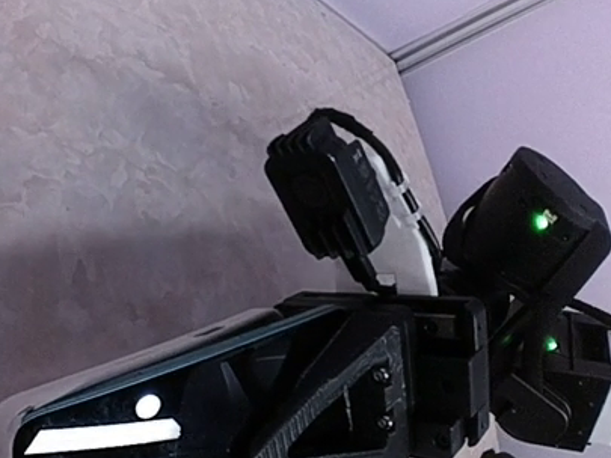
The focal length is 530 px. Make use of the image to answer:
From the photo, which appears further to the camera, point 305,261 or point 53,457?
point 305,261

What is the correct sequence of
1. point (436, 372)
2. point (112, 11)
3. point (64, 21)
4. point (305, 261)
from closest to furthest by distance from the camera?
point (436, 372) → point (64, 21) → point (112, 11) → point (305, 261)

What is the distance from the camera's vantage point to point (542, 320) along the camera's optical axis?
256mm

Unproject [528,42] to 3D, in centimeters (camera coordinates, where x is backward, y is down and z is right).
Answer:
(-72.1, -27.5, 33.9)

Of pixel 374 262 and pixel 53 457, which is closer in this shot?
pixel 53 457

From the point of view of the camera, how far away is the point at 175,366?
0.490ft

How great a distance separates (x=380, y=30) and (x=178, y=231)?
1.881 ft

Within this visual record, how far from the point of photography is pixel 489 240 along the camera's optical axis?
0.862 feet

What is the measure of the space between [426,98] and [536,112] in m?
0.180

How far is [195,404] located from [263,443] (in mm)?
30

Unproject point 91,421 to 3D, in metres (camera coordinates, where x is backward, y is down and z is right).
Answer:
(-0.125, 0.051, -0.055)

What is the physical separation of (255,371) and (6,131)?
153 mm

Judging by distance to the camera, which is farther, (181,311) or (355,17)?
(355,17)

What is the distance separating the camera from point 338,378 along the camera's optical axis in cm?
18.6

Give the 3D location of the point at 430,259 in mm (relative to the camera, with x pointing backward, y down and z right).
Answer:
(-229, 13, 55)

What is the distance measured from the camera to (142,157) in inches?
10.94

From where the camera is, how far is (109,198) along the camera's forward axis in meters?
0.249

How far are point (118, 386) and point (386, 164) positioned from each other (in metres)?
0.136

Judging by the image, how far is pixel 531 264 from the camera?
25.0 cm

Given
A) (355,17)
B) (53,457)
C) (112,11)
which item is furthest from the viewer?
(355,17)

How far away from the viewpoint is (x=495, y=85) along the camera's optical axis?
2.452 feet

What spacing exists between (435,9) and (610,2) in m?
0.270

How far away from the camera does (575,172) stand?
66.6 centimetres
